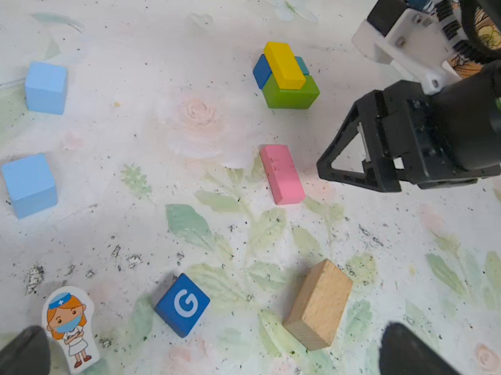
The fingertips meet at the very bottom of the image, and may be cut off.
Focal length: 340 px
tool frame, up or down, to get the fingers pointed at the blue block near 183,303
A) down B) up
A) down
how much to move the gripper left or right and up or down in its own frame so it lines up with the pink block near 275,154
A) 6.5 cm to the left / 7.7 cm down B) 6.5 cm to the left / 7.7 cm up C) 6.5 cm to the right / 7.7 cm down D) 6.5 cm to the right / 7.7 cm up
C) 6.5 cm to the right / 7.7 cm down
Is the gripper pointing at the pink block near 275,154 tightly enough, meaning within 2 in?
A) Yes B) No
B) No
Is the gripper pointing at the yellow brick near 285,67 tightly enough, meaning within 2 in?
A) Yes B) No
B) No
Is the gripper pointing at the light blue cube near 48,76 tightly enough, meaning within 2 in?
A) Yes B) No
B) No
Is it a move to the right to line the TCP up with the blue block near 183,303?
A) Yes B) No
B) No
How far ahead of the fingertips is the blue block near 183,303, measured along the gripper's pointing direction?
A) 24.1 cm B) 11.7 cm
B) 11.7 cm
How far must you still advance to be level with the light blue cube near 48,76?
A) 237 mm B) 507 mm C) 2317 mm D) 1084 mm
A) 237 mm
